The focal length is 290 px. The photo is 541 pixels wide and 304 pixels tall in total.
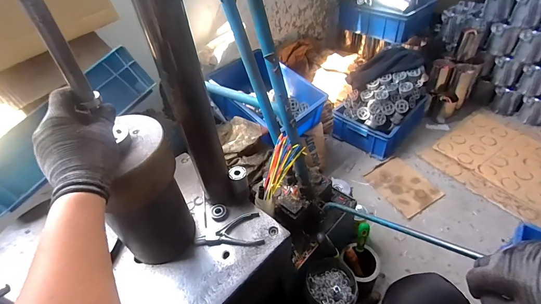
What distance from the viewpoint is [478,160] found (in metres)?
1.230

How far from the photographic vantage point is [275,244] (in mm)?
574

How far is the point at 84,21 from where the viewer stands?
0.638 metres

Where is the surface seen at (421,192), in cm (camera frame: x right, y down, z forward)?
(59.9, 16.0, 116.9)

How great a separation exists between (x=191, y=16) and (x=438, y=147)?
1.178 metres

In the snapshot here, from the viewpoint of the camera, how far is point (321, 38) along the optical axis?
176.1 cm

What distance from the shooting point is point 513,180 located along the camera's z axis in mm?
1158

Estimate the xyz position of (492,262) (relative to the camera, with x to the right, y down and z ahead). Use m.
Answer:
(0.282, 0.139, 0.372)

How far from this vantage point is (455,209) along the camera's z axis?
1.111m

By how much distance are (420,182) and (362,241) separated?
51.7 cm

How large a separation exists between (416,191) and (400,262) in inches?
12.79

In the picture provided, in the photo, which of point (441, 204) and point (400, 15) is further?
point (400, 15)

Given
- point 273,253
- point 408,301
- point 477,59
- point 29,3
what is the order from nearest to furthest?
point 29,3 → point 408,301 → point 273,253 → point 477,59

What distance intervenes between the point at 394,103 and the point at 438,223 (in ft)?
1.601

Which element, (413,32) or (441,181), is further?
(413,32)

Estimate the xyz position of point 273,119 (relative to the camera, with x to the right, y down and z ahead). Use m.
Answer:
(0.008, -0.074, 0.670)

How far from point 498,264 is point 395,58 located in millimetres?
996

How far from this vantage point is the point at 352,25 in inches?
61.89

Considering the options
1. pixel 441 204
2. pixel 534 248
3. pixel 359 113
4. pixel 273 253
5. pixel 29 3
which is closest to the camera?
pixel 29 3

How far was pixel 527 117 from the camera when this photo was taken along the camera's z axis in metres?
1.405

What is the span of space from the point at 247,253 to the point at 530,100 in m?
1.543

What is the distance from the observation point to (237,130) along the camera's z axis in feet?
3.070

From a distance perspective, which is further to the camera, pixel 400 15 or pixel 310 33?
pixel 310 33
